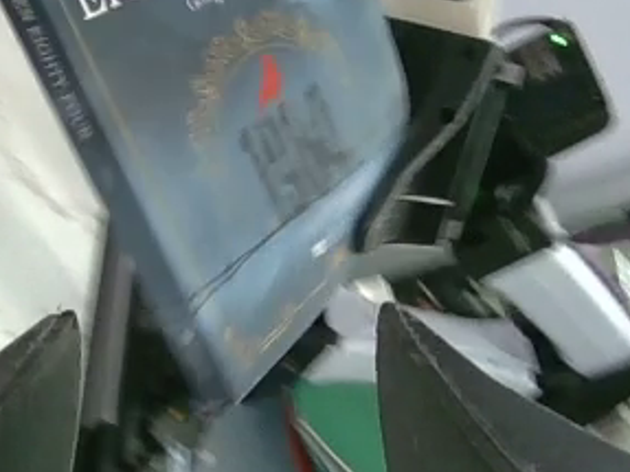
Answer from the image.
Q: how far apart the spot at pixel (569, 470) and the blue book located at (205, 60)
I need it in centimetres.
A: 22.0 cm
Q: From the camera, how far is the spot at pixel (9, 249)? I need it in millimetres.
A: 530 mm
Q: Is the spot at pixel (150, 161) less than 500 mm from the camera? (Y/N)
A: Y
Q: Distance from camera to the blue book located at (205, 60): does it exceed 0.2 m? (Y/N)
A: Y
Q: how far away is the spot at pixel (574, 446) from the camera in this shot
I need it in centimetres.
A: 8.9 cm
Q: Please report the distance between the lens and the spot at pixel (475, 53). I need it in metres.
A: 0.397 m
